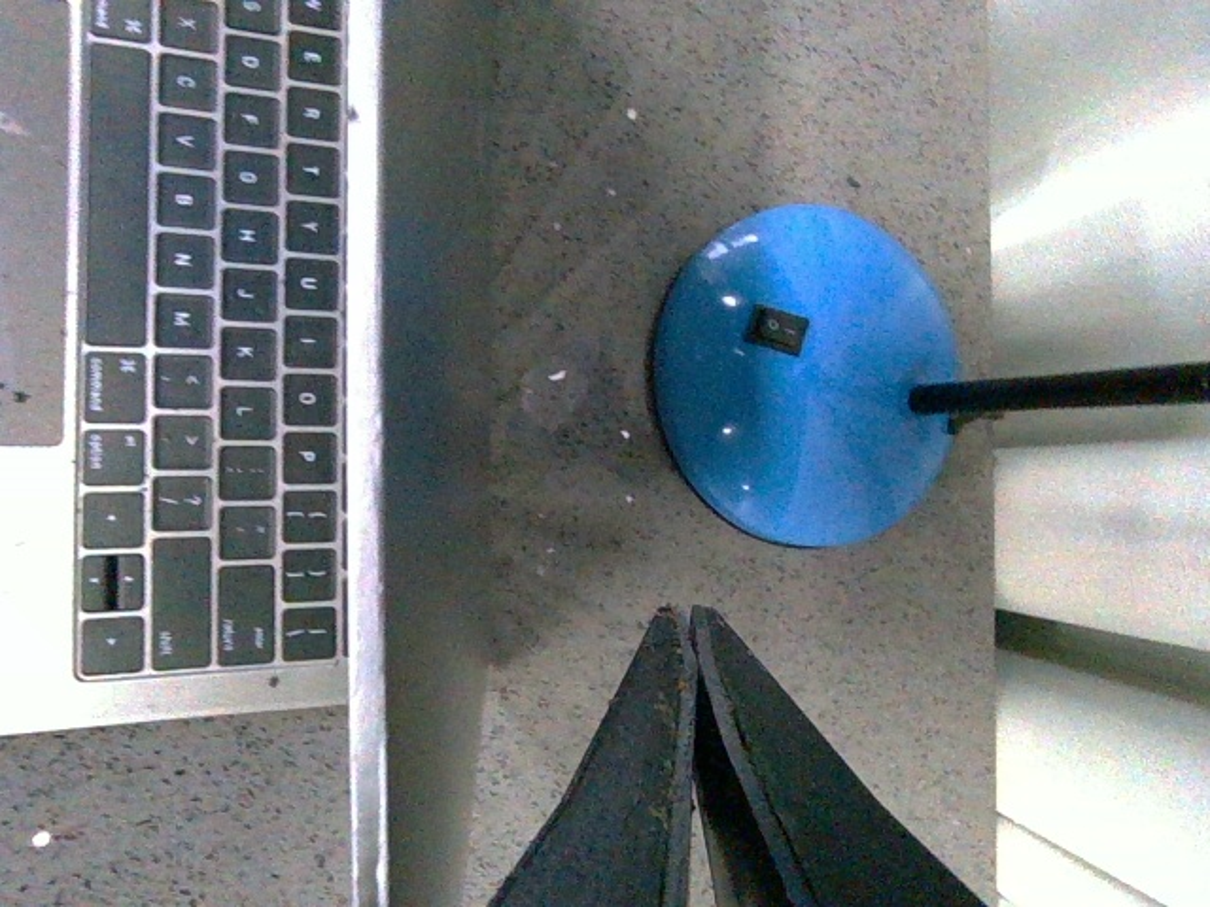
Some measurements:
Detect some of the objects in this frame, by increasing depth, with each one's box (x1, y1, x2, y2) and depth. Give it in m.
1. silver laptop: [0, 0, 490, 733]; 0.245 m
2. blue round lid: [652, 206, 959, 546]; 0.278 m

